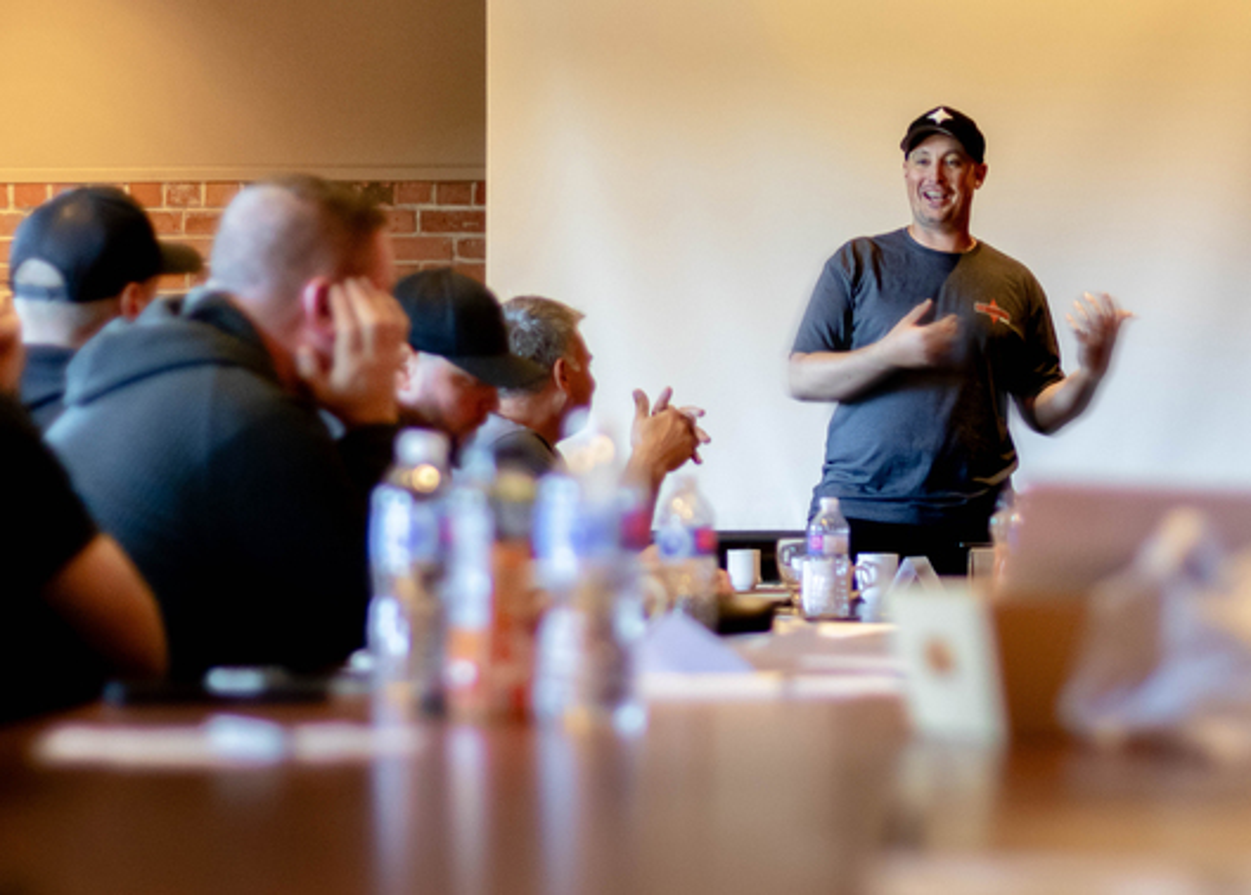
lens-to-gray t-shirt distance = 3.62 m
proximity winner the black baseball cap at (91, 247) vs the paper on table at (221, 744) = the paper on table
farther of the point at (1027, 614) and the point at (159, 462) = the point at (159, 462)
